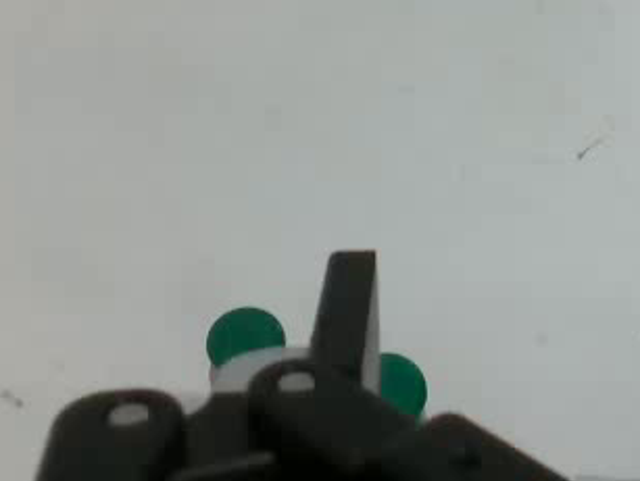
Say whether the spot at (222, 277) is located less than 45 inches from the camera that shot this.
yes
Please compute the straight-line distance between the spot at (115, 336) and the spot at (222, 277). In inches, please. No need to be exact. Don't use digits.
three inches
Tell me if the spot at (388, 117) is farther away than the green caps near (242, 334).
yes
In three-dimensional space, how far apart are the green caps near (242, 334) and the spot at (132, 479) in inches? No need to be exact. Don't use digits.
nineteen inches
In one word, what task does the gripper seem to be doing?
Grasping
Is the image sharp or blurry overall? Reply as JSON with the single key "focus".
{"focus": "blurry"}
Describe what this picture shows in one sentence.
A dark gripper reaches over a plain whitish surface, partly hiding a pale object and two round green shapes near the bottom of the view.
